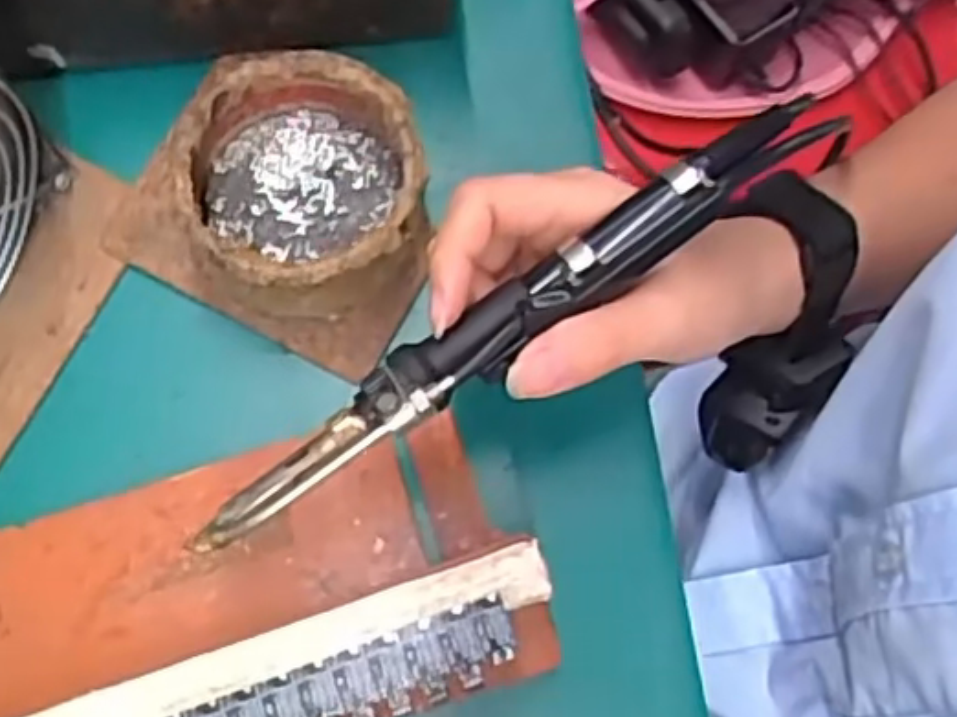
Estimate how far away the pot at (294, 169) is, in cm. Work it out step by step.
Edges: (294, 50), (294, 317)
True size ≈ 9.3 cm
Apparent size = 317 - 50 = 267 px
Focal length ≈ 1090 px
Depth = focal length · true size / apparent size = 1090 · 9.3 / 267 = 38.0 cm
